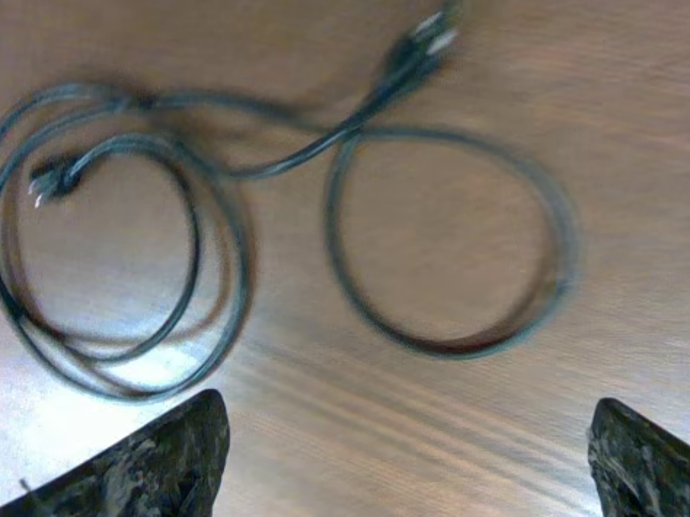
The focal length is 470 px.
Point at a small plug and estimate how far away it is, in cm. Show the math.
Pixel: (53, 181)
Edge pixels: (46, 160), (62, 196)
Span in pixels = √((62 - 46)² + (196 - 160)²) = 39 px
Actual span ≈ 2.7 cm
Distance from the camera = focal length × actual span / span in pixels = 470 × 2.7 / 39 = 32.5 cm
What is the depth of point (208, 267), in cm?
28.2
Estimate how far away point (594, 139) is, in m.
0.218
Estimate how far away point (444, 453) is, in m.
0.247
